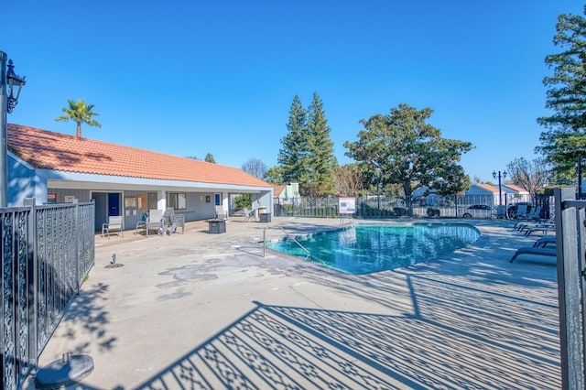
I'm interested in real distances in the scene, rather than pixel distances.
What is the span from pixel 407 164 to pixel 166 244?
19.8 m

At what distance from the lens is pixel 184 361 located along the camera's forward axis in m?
3.02

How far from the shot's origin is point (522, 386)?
2.51 metres

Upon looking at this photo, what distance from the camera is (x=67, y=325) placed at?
3951 mm

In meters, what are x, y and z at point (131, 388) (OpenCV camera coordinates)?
(-1.44, 1.72, 2.60)

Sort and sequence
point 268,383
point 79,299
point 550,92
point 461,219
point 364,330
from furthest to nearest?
point 461,219, point 550,92, point 79,299, point 364,330, point 268,383

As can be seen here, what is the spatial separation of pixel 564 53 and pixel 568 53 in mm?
149

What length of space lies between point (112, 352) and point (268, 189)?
20448mm

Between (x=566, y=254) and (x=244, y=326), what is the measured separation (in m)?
3.41

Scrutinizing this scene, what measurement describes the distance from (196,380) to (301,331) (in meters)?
1.38

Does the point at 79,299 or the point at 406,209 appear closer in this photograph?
the point at 79,299

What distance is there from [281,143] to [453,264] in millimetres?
35532

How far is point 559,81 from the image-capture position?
617 inches

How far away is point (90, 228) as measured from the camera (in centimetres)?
725

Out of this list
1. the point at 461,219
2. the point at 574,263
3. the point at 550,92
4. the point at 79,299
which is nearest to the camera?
the point at 574,263

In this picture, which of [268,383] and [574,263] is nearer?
[574,263]

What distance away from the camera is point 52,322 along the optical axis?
3.70 meters

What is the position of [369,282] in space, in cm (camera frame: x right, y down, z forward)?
(152, 174, 581)

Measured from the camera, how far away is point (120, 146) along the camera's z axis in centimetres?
1641

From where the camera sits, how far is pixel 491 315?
13.4ft

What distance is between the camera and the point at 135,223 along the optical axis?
663 inches

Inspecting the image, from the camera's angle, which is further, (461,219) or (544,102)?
(461,219)

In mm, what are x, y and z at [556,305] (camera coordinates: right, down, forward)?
(3931, 1648, 4371)
